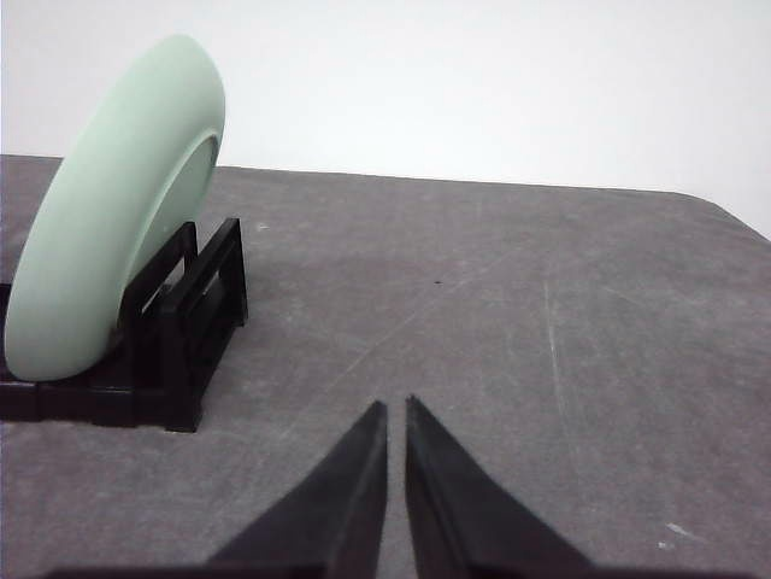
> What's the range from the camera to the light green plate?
~227 mm
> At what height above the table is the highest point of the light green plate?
~184 mm
